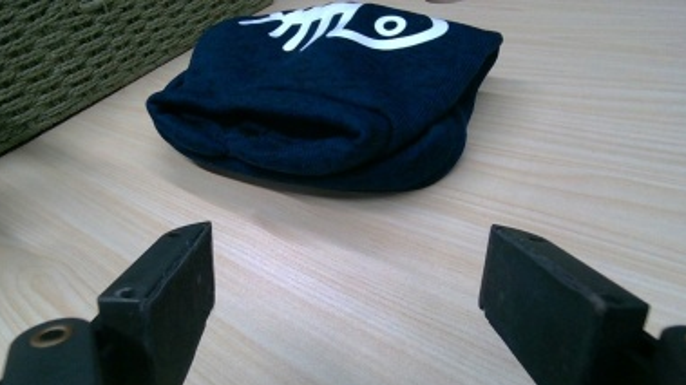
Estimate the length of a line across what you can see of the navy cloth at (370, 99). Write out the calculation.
Actual size ≈ 19.1 cm
Edges: (188, 70), (470, 116)
Size in pixels = √((470 − 188)² + (116 − 70)²) = 286 px
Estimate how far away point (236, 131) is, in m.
0.23
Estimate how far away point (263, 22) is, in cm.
29.7
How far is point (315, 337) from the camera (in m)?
0.16
